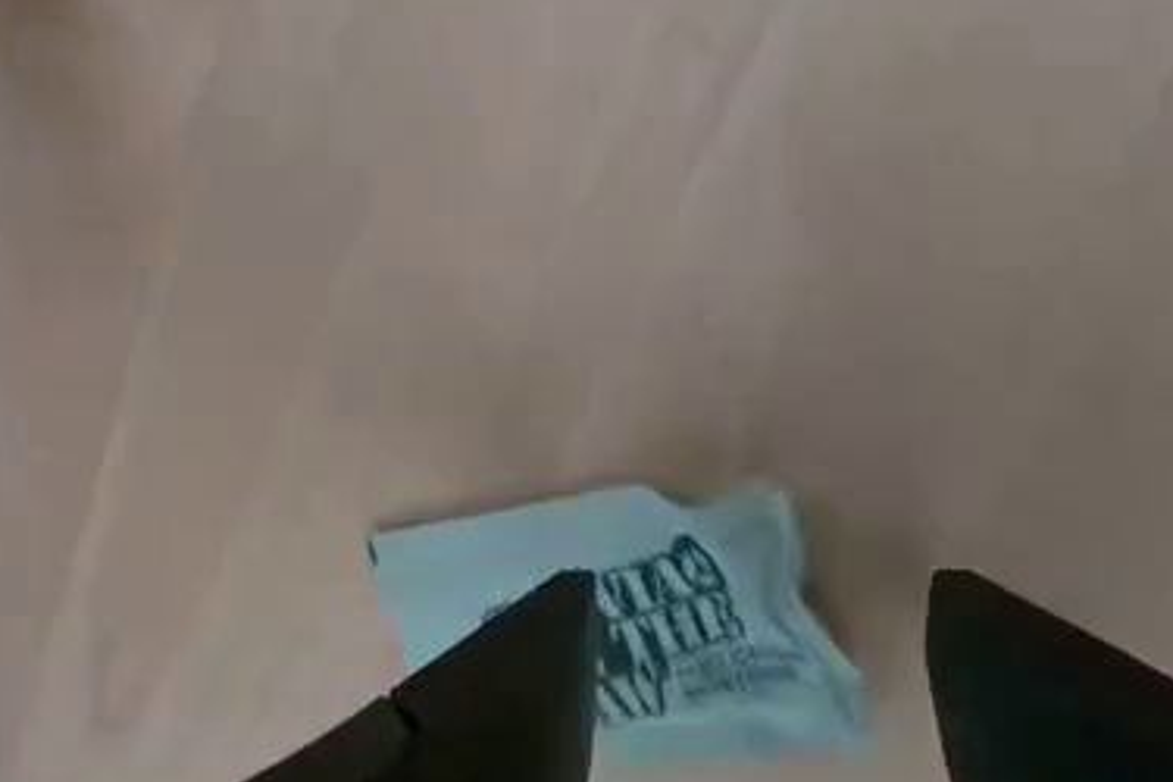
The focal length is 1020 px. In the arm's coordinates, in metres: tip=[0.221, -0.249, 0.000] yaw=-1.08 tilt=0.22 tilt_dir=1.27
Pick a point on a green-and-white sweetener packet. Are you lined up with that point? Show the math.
Green-and-white sweetener packet: at (677, 652)
Spot straight below the gripper: (738, 586)
Offset right in the image ≈ -0.008 m
Offset up in the image ≈ -0.008 m
Image right, in the arm's axes = (cos(yaw), sin(yaw)) = (cos(-1.08), sin(-1.08)) = (0.471, -0.882)
Image up, in the arm's axes = (-sin(yaw), cos(yaw)) = (0.882, 0.471)
Move = offset right · image right + offset up · image up = -0.008 · (0.471, -0.882) + (-0.008) · (0.882, 0.471) = (-0.011, 0.003) m
Target = tip + move = (0.221, -0.249) + (-0.011, 0.003) = (0.210, -0.246) m
Length of the move = √((-0.011)² + 0.003²) = 0.011 m
Lined up (within 0.02 m)? 0.011 < 0.02, so yes
